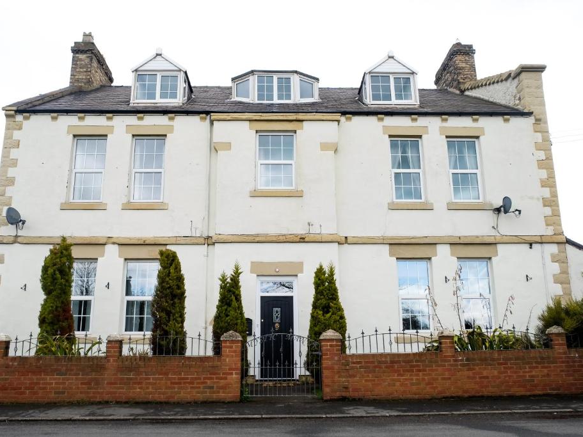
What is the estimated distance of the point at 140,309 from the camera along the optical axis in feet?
40.4

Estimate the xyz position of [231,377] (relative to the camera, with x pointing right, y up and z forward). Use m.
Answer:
(-1.08, -2.86, 9.13)

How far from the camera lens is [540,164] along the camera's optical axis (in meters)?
13.6

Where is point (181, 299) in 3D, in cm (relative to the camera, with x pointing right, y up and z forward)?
(-223, -165, 1032)

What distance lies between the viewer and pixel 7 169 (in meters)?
12.9

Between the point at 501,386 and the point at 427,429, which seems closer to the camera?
the point at 427,429

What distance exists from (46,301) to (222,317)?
349 cm

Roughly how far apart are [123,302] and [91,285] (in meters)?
0.93

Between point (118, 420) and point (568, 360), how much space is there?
818cm

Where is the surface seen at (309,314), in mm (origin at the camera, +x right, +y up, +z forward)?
(419, -2248, 11943)

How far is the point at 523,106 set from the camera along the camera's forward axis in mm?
14203

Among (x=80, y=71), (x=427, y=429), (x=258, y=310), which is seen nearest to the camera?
(x=427, y=429)

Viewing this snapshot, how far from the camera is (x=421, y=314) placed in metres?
12.5

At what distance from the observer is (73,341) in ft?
32.2

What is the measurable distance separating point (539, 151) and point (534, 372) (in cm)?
653

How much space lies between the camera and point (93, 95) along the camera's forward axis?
15.4 meters

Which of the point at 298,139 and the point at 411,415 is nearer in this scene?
the point at 411,415

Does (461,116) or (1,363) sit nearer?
(1,363)

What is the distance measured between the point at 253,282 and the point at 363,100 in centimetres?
637

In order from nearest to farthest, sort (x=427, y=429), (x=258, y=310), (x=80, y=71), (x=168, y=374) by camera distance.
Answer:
(x=427, y=429) < (x=168, y=374) < (x=258, y=310) < (x=80, y=71)

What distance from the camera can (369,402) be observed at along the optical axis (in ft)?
29.8

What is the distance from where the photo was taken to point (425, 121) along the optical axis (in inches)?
537

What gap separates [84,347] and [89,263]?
8.20 feet
